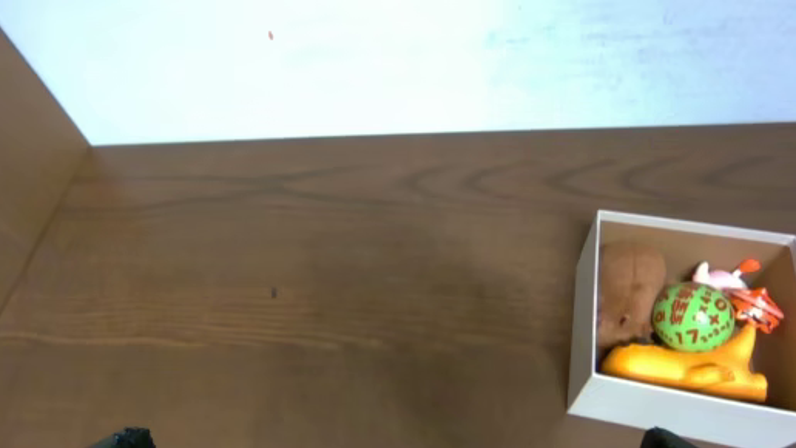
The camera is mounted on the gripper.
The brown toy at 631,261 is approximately two inches in width.
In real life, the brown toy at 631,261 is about four inches long.
